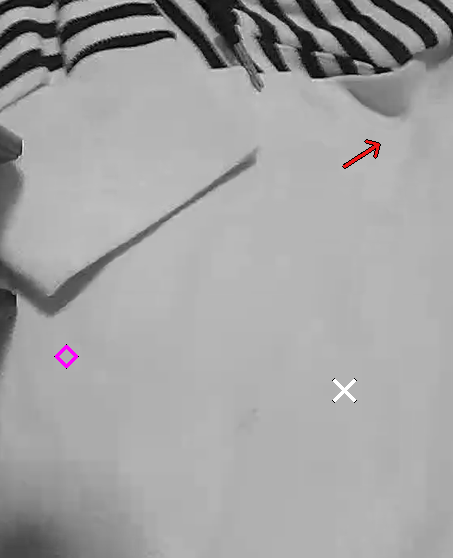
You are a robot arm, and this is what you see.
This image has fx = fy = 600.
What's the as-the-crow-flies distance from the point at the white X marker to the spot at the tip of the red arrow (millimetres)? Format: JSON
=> {"value_mm": 110}
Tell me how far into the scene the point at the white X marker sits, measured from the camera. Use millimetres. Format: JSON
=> {"value_mm": 197}
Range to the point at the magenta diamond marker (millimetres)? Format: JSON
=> {"value_mm": 165}
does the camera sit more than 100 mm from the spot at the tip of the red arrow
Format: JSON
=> {"value": true}
